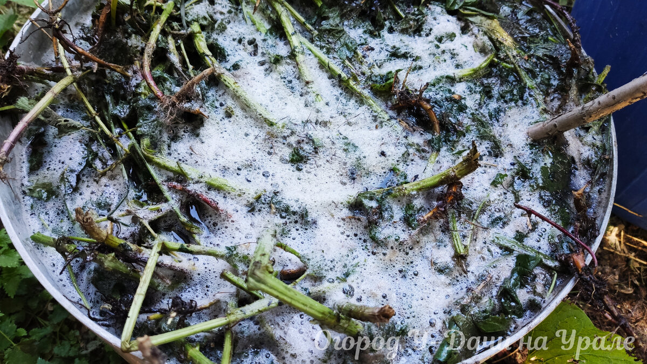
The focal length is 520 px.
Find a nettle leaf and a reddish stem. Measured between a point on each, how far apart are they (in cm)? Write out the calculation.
Nettle leaf: pixel (515, 283), depth ≈ 47.8 cm
Reddish stem: pixel (559, 229), depth ≈ 47.9 cm
Difference in the image plane ≈ 6.5 cm
Depth difference = 47.9 - 47.8 = 0.1 cm
Straight-line distance = √(difference in the image plane² + depth difference²) = √(6.5² + 0.1²) = 6.5 cm
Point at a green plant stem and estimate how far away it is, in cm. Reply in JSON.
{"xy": [210, 324], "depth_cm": 41.1}
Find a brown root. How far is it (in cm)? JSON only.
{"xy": [444, 203], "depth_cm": 49.3}
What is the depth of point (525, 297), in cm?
47.9
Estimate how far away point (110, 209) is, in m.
0.491
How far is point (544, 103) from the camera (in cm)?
57.5
